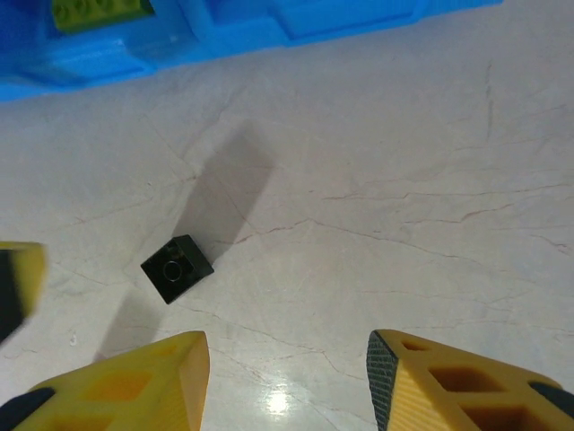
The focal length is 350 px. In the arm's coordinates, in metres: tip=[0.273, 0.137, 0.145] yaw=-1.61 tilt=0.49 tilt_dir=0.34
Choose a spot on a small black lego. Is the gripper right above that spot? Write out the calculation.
Small black lego: at (178, 265)
Going straight down, the gripper lands at: (328, 270)
Gap right in the picture ≈ -0.092 m
Gap up in the picture ≈ 0.004 m
Picture right, in the arm's axes = (cos(yaw), sin(yaw)) = (cos(-1.61), sin(-1.61)) = (-0.039, -0.999)
Picture up, in the arm's axes = (-sin(yaw), cos(yaw)) = (0.999, -0.039)
Move = gap right × picture right + gap up × picture up = -0.092 × (-0.039, -0.999) + 0.004 × (0.999, -0.039) = (0.008, 0.092) m
Goal = tip + move = (0.273, 0.137) + (0.008, 0.092) = (0.281, 0.229) m
Distance to move = √(0.008² + 0.092²) = 0.092 m
Lined up (within 0.02 m)? 0.092 ≥ 0.02, so no
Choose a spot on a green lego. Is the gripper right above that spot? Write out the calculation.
Green lego: at (74, 15)
Going straight down, the gripper lands at: (328, 270)
Gap right in the picture ≈ -0.160 m
Gap up in the picture ≈ 0.166 m
Picture right, in the arm's axes = (cos(yaw), sin(yaw)) = (cos(-1.61), sin(-1.61)) = (-0.039, -0.999)
Picture up, in the arm's axes = (-sin(yaw), cos(yaw)) = (0.999, -0.039)
Move = gap right × picture right + gap up × picture up = -0.160 × (-0.039, -0.999) + 0.166 × (0.999, -0.039) = (0.172, 0.153) m
Goal = tip + move = (0.273, 0.137) + (0.172, 0.153) = (0.445, 0.290) m
Distance to move = √(0.172² + 0.153²) = 0.230 m
Lined up (within 0.02 m)? 0.230 ≥ 0.02, so no
